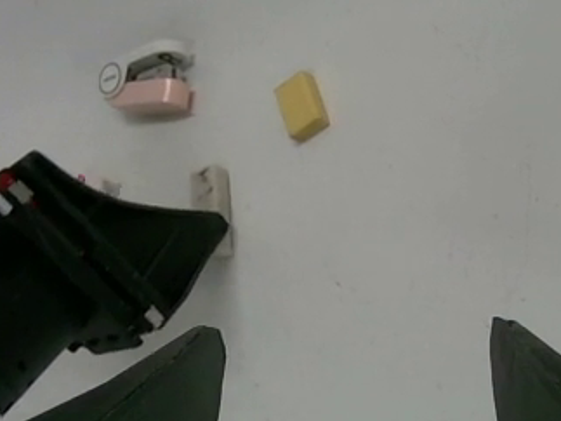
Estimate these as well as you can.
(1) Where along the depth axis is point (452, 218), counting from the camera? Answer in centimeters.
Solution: Approximately 32.8 centimeters.
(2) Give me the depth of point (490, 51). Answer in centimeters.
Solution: I'd estimate 33.1 centimeters.
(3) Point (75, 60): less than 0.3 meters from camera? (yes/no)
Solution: No.
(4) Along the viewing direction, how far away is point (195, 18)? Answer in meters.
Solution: Its depth is about 0.467 meters.
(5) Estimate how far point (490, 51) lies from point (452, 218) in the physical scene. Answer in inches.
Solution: Best guess: 3.3 inches.
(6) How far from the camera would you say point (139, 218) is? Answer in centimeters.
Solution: Maybe 35.6 centimeters.
